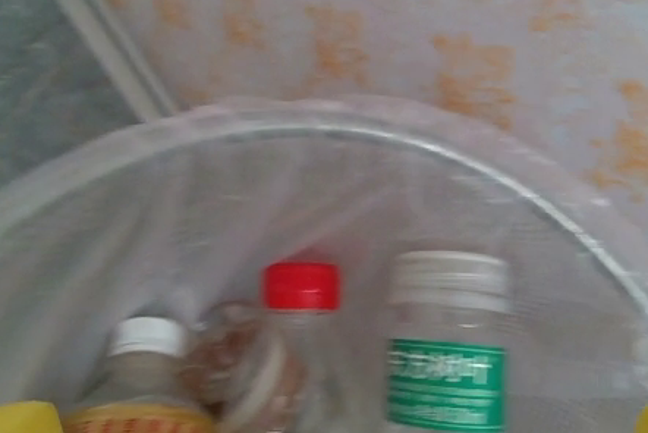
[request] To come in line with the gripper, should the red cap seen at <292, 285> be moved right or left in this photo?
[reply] right
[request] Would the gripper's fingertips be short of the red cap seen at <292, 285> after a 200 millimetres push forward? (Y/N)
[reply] N.
